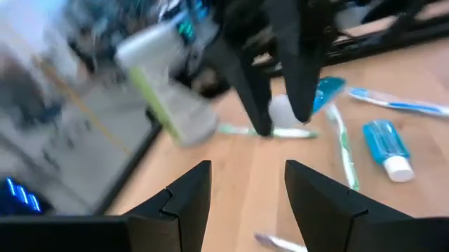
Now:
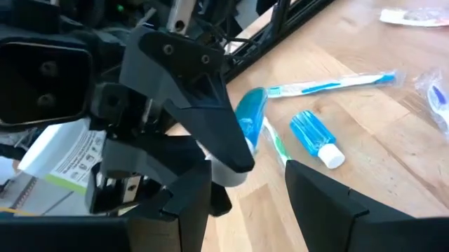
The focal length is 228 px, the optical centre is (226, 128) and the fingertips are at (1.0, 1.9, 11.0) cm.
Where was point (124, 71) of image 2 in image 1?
out of view
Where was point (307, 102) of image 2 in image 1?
[391, 115]
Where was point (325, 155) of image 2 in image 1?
[392, 165]
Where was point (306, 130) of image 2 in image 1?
[380, 137]
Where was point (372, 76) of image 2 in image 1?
out of view
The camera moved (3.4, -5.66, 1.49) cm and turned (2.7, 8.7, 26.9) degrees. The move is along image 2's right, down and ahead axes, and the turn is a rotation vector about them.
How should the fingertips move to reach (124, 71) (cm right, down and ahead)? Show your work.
Same point in image 1: out of view, so can't triangulate
Estimated depth: about 10.8 cm
Right of the camera = (x - centre x) * depth / focal length = (124 - 226) * 10.8 / 228 = -4.8 cm
Down from the camera = (y - centre y) * depth / focal length = (71 - 128) * 10.8 / 228 = -2.7 cm
Offset = (right, down, depth) - fingertips = (-4.8, -2.7, 10.8) - (1.0, 1.9, 11.0) = (-5.8, -4.6, -0.2) cm
Between the fingers? no
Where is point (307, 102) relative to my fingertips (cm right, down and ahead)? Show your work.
Same point in image 1: (391, 115)
Lens distortion: small
Corrected for the turn = (391, 115) rotated by (-2.7, -8.7, -26.9) degrees = (325, 67)
Parallax in y = 67 - 102 = -35 px
Pixels from centre = 67 - 128 = -61 px
Depth = (focal length * move down - pixels from centre * move ahead) / parallax = (228 * (-5.66) - (-61) * 1.49) / (-35) = (-1290.48 - (-90.89)) / (-35) = -1199.59 / (-35) = 34.3 cm
Right of the camera = (x - centre x) * depth / focal length = (307 - 226) * 34.3 / 228 = 12.2 cm
Down from the camera = (y - centre y) * depth / focal length = (102 - 128) * 34.3 / 228 = -3.9 cm
Offset = (right, down, depth) - fingertips = (12.2, -3.9, 34.3) - (1.0, 1.9, 11.0) = (11.2, -5.8, 23.3) cm
Between the fingers? no
